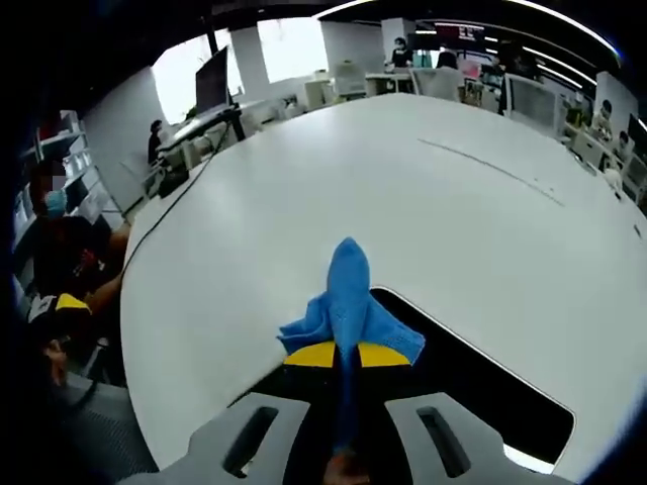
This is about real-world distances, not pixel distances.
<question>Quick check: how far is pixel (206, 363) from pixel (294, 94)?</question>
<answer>210.9in</answer>
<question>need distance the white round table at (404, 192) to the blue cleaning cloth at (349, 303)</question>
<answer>6.8in</answer>
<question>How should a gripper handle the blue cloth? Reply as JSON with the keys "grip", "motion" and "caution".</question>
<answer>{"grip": "pinch a bunched part of the fabric between both jaws", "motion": "lift slowly so the loose ends can hang freely", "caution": "keep the fabric from snagging on the gripper"}</answer>
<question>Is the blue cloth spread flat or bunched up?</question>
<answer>Bunched up</answer>
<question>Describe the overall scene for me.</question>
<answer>A gripper with yellow-tipped jaws is at a big white table in an office, with a blue cloth in front of it and a flat black object on the tabletop. A person in a face mask sits on the left, and more people, chairs and desks fill the background. A monitor stands near the bright windows.</answer>
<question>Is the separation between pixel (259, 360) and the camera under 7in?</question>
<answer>yep</answer>
